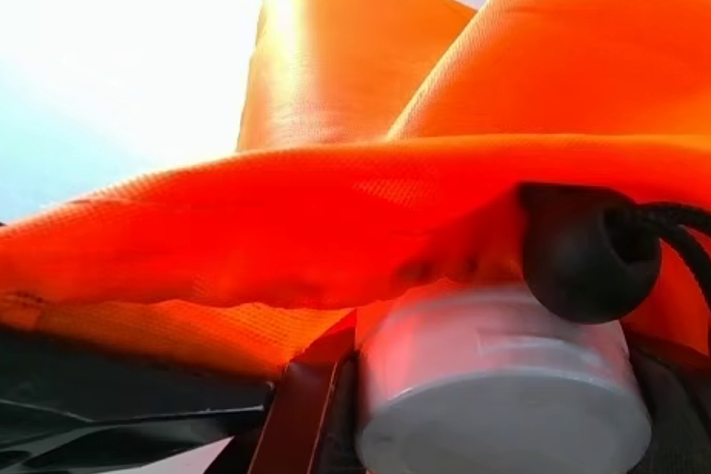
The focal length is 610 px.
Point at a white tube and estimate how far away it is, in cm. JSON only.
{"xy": [491, 399], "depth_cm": 7.1}
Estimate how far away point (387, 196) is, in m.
0.070
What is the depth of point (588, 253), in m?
0.066
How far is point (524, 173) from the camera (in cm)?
7.1
